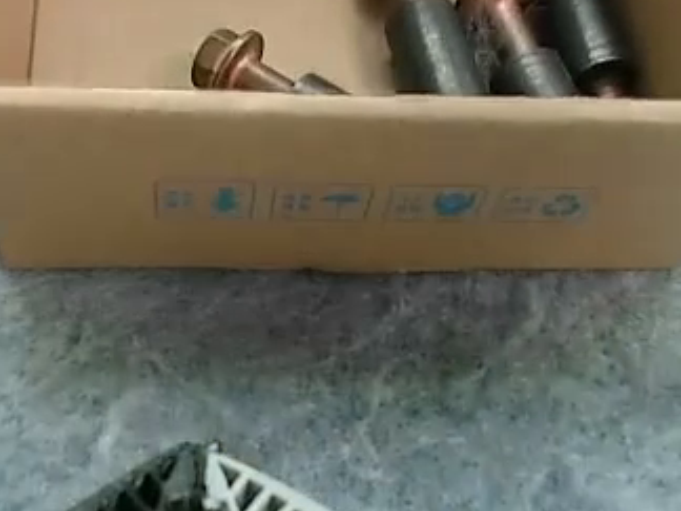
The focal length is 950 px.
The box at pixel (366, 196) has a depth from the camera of 184 mm.
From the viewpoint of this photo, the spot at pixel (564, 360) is 200 mm away.
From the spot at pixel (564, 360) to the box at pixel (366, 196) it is 56 mm.
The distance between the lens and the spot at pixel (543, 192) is 188 mm.
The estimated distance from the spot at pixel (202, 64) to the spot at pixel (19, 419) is 88 mm.
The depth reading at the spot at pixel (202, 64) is 213 mm.
